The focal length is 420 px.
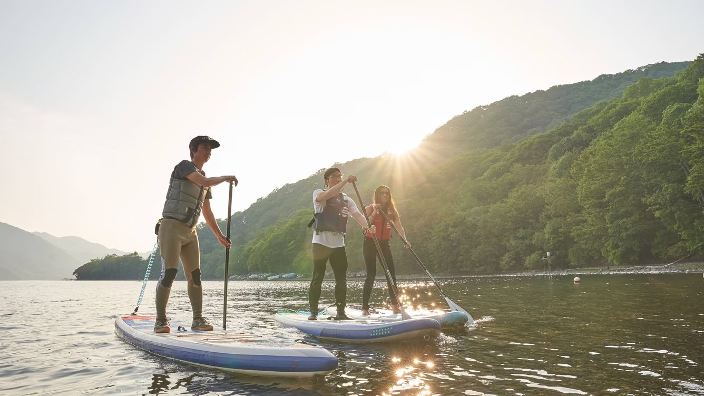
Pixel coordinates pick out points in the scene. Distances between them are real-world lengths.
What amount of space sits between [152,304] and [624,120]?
216ft

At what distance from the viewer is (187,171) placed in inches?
281

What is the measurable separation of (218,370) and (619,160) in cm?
6223

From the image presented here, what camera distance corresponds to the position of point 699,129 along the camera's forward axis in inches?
1689

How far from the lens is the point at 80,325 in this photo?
39.9 ft

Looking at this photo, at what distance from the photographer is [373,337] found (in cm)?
811

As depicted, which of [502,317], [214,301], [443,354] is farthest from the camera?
[214,301]

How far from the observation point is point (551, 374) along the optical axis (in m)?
5.40

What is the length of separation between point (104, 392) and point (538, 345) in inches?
267

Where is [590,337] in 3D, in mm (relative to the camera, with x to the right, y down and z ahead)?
(4558, 2663, 7965)

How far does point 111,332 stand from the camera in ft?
34.2

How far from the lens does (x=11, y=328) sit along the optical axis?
461 inches

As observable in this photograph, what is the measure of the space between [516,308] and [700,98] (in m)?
51.9

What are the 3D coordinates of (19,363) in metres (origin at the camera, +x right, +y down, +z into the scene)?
(-5.47, 2.72, 6.87)

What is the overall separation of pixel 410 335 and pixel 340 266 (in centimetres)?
218

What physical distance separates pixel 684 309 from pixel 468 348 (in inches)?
323

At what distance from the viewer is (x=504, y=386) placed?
16.2ft

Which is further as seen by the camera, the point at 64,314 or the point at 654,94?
the point at 654,94

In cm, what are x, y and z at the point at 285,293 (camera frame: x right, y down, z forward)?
(-534, 775, 3375)

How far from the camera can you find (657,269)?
43.4 metres

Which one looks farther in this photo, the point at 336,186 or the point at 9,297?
the point at 9,297

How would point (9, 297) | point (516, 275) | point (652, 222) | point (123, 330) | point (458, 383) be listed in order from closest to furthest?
point (458, 383) < point (123, 330) < point (9, 297) < point (652, 222) < point (516, 275)
